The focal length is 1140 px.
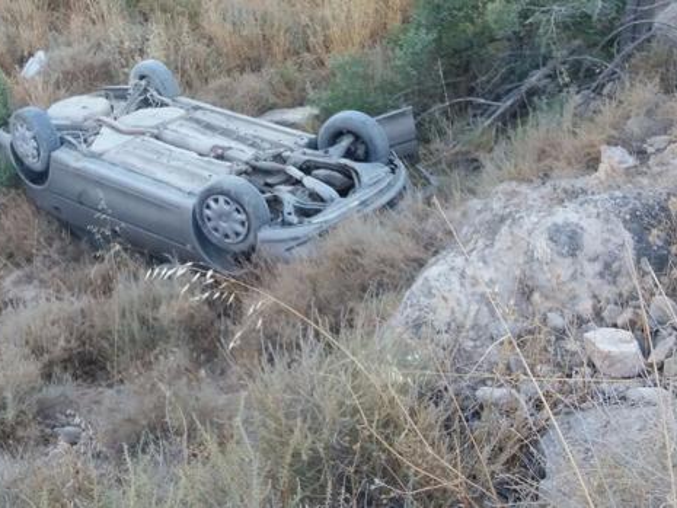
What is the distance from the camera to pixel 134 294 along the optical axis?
642 centimetres

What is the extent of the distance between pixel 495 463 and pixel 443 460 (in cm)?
28

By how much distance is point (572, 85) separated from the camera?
7.43 metres

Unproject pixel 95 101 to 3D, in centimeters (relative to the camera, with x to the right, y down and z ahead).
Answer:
(-174, -109, 819)

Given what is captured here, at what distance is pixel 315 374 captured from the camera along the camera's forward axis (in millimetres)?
4092

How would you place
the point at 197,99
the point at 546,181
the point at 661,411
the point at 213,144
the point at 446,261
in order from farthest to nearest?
the point at 197,99
the point at 213,144
the point at 546,181
the point at 446,261
the point at 661,411

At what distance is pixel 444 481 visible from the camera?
146 inches

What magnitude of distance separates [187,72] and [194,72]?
69 millimetres

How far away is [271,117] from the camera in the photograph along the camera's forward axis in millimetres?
9012

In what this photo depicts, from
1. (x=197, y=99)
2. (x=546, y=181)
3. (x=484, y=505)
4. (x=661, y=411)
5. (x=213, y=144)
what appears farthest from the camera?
(x=197, y=99)

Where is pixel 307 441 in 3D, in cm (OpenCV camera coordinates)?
(-10, 62, 378)

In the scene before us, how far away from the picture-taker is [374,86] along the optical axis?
27.3ft

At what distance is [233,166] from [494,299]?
2771 millimetres

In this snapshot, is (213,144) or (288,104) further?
(288,104)

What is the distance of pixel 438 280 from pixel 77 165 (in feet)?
10.4

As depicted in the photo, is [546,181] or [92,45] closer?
[546,181]

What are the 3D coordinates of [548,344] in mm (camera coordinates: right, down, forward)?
(802, 345, 4356)

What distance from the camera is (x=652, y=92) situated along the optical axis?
6777 millimetres

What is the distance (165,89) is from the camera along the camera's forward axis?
8308 millimetres

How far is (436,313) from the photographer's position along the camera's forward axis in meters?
4.75

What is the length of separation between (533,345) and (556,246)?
657 millimetres

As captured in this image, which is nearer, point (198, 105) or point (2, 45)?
point (198, 105)

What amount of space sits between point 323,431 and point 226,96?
5778 mm
